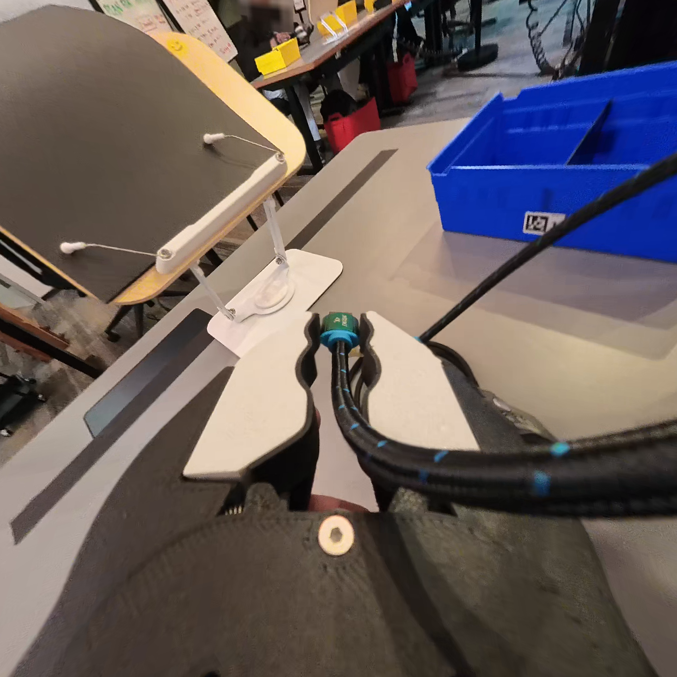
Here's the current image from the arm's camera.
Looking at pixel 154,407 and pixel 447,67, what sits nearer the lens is pixel 154,407.
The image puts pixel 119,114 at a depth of 331 mm.
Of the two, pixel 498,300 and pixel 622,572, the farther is pixel 498,300.
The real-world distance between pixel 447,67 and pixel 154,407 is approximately 4377 mm.
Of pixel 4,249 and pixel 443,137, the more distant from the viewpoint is pixel 4,249.
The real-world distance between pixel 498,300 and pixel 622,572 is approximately 249 mm.
